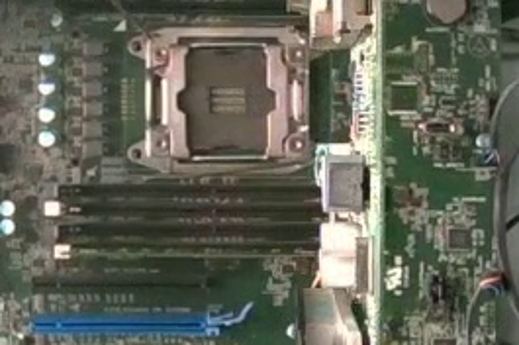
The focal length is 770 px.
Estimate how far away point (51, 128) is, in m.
0.399
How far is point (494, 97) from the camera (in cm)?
40.6
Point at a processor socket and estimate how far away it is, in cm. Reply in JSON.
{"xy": [228, 89], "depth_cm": 40.0}
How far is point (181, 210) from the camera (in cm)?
39.9
